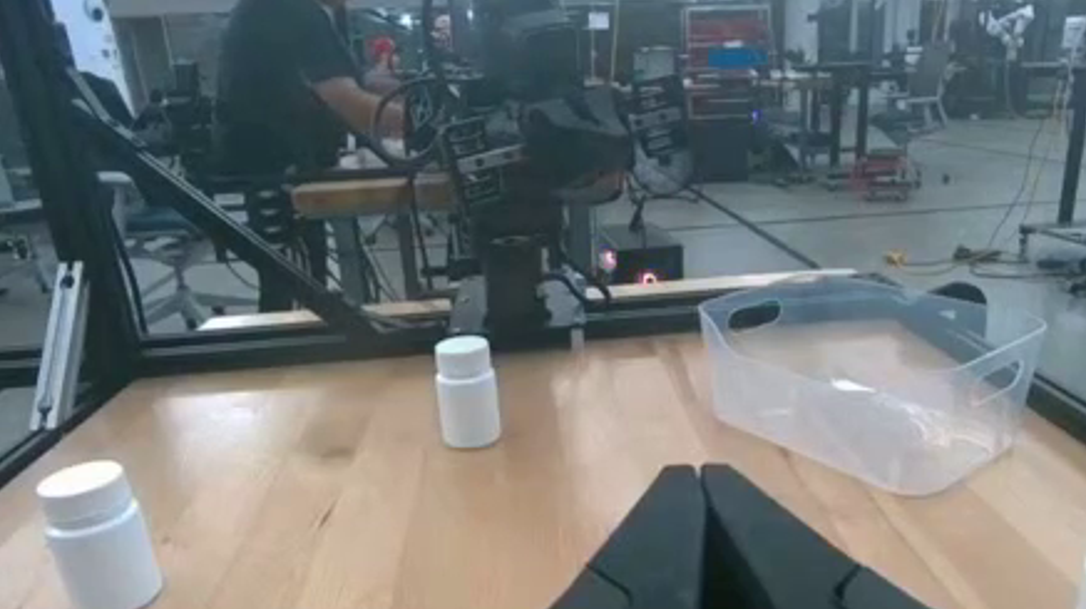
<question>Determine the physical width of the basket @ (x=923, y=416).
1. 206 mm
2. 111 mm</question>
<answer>1. 206 mm</answer>
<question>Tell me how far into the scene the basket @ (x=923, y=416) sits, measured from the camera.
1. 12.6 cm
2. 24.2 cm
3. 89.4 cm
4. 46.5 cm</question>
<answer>4. 46.5 cm</answer>
